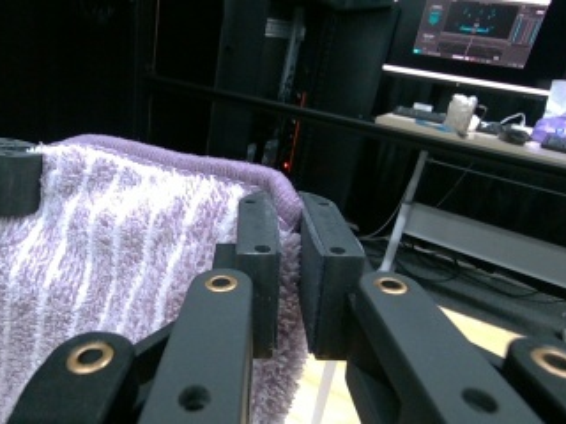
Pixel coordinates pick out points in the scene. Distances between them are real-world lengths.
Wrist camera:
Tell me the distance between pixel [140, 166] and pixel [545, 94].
approximately 161.5 cm
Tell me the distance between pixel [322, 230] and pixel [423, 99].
approximately 202.9 cm
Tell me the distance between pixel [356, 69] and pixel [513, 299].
approximately 126.7 cm
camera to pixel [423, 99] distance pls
approximately 192.4 cm
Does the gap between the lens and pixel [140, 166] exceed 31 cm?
no
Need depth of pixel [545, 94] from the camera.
approximately 138.7 cm
